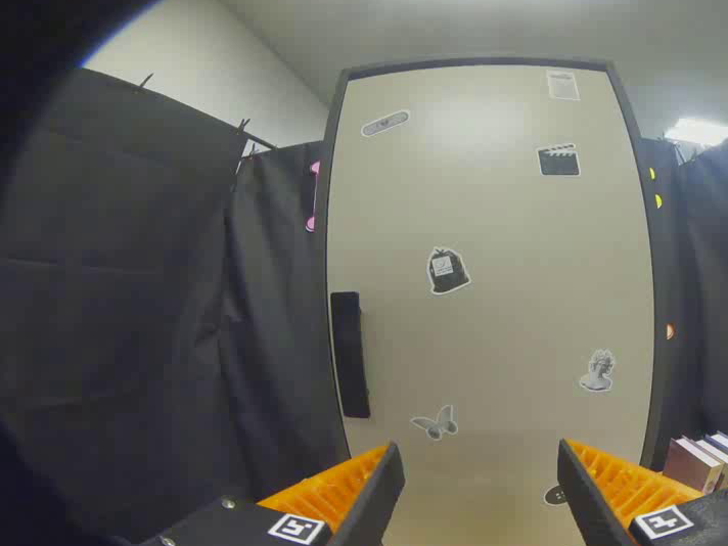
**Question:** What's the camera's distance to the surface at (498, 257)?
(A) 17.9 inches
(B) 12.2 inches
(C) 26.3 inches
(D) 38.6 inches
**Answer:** (B)

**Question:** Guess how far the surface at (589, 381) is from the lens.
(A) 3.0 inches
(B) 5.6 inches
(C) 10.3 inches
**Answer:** (C)

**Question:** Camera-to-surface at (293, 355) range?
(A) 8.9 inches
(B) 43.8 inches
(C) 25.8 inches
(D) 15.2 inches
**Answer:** (B)

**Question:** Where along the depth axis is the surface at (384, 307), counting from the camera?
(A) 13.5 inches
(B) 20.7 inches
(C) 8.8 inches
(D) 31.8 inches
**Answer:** (A)

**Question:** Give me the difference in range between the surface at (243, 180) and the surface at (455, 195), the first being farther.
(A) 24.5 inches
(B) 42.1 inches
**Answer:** (B)

